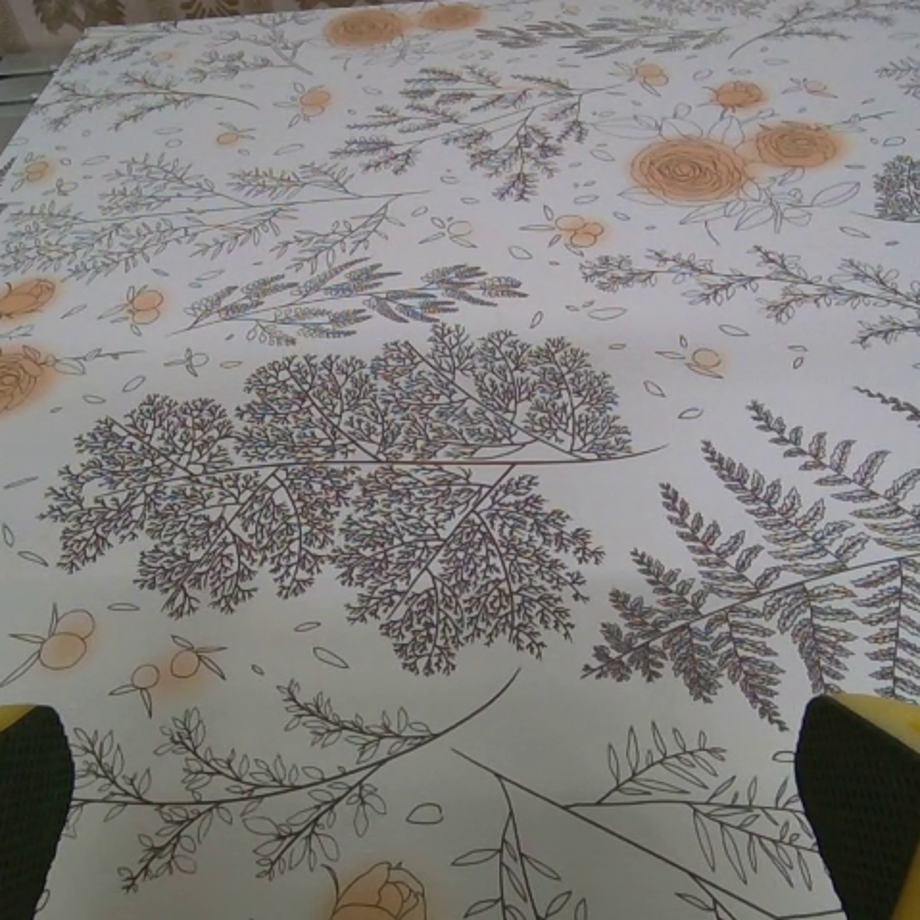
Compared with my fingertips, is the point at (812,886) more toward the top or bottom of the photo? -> bottom
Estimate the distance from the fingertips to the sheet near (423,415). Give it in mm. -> 122 millimetres
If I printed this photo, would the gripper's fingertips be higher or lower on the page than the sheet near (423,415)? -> lower
